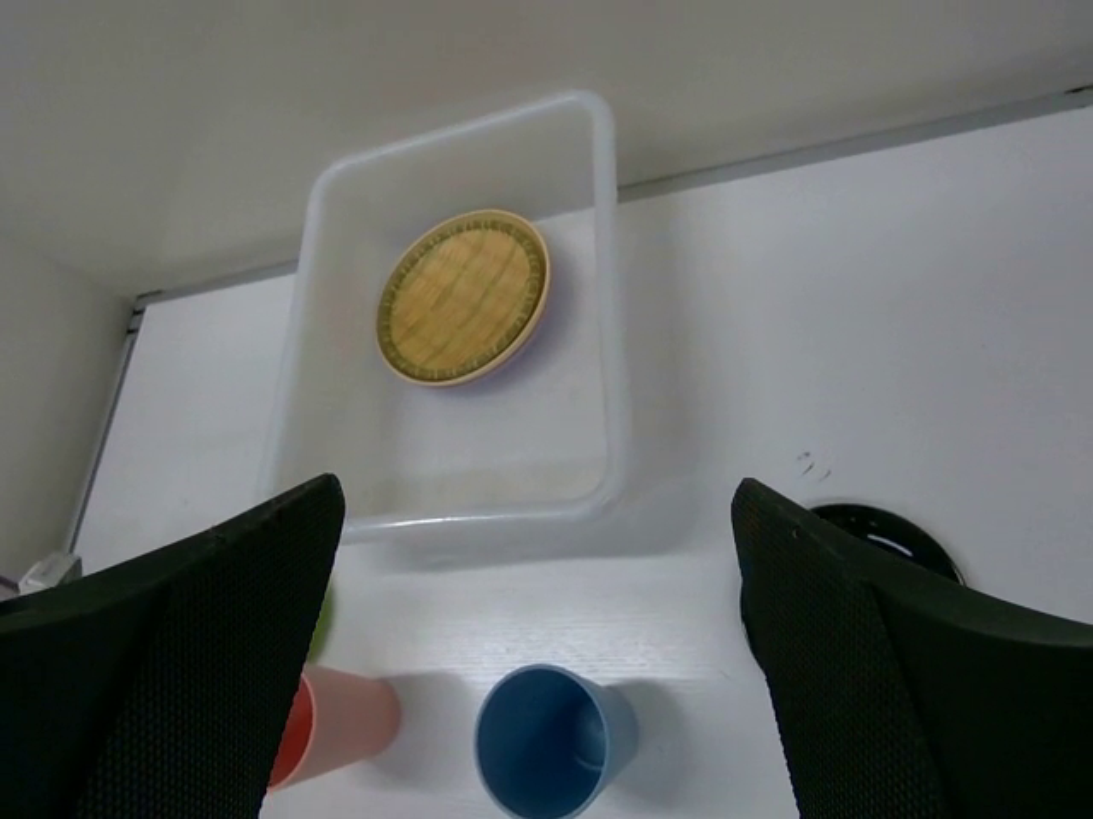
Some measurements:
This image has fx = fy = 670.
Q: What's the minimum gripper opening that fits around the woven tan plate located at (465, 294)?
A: 19.2 centimetres
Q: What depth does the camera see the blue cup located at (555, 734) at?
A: 48.9 centimetres
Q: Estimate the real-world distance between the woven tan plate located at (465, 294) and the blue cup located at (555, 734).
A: 40.8 centimetres
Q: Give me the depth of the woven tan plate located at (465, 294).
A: 67.3 centimetres
